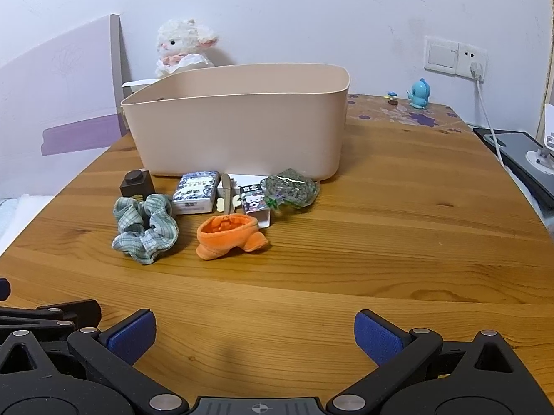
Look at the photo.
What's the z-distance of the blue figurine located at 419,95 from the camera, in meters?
0.586 m or so.

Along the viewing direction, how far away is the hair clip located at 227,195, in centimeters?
Estimated at 34.9 cm.

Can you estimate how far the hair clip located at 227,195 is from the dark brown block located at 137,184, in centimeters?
It comes to 11.0 cm.

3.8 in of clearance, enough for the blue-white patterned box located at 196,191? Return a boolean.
true

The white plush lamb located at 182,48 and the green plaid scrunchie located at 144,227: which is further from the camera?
Looks like the white plush lamb.

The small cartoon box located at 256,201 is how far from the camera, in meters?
Depth: 0.320 m.

